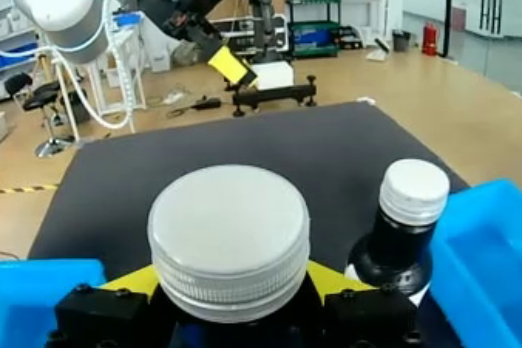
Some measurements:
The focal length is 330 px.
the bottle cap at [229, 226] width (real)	4.0 centimetres.
